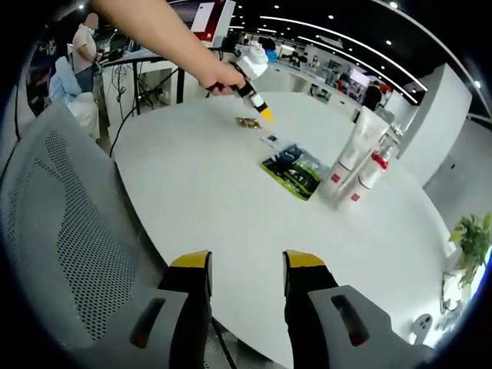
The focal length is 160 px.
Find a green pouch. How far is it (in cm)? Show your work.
Pixel: (292, 171)
Edges: (276, 153), (317, 187)
Apparent size = sqrt((317 - 276)^2 + (187 - 153)^2) = 53 px
Real size: about 11.5 cm
Depth = focal length * real size / apparent size = 160 * 11.5 / 53 = 34.7 cm
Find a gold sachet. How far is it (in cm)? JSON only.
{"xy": [247, 121], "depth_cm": 43.7}
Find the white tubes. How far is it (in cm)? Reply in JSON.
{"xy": [352, 161], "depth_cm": 23.9}
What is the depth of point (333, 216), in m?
0.273
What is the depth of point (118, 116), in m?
1.192
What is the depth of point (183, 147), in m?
0.305
